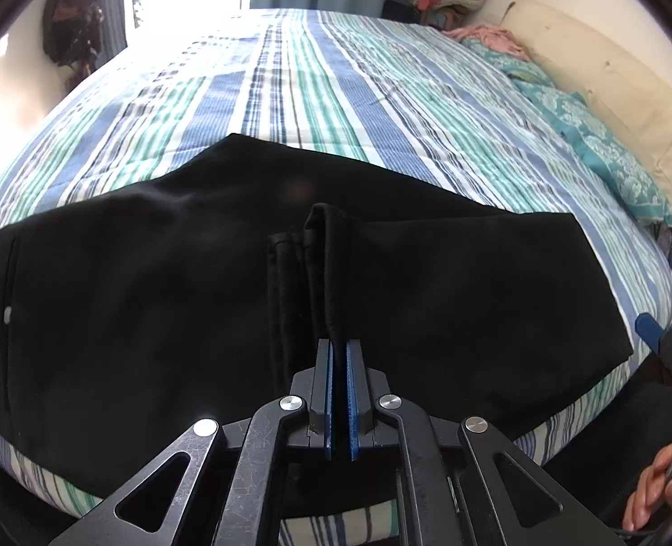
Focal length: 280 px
closest to lens, pixel (194, 85) or pixel (129, 310) = pixel (129, 310)
pixel (150, 176) range from camera (cm) = 21.0
pixel (123, 169) depth (cm) = 21.3
distance pixel (150, 176) to pixel (407, 319) (cm) = 25.2
pixel (163, 195) depth value (cm) = 16.8
pixel (129, 310) ↔ pixel (514, 120) distance (cm) = 79.3
measured depth of pixel (407, 319) (cm) = 15.0
